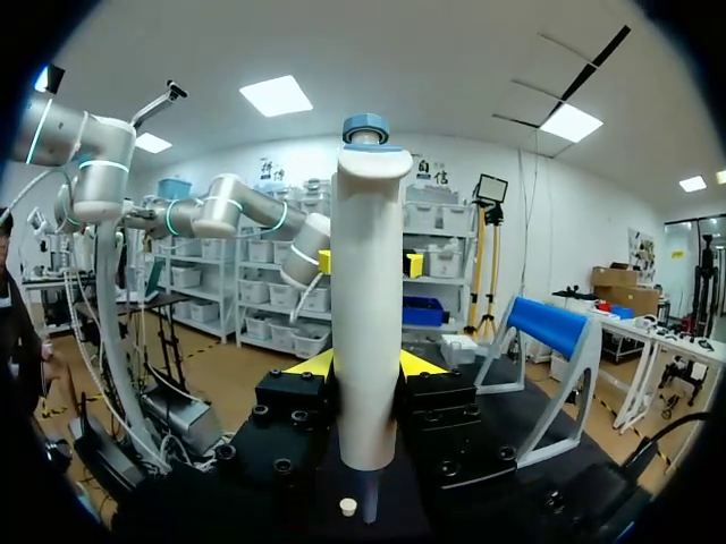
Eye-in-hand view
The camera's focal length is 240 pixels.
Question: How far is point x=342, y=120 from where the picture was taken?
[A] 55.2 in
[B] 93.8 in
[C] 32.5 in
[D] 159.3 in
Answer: [B]

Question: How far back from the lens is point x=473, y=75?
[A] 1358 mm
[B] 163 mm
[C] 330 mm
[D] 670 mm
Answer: [A]

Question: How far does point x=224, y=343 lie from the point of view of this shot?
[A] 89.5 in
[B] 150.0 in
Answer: [A]

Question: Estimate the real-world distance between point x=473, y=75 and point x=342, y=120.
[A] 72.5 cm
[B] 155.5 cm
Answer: [B]

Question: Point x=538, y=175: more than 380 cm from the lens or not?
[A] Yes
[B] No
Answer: [B]

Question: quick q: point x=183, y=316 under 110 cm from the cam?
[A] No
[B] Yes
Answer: [A]

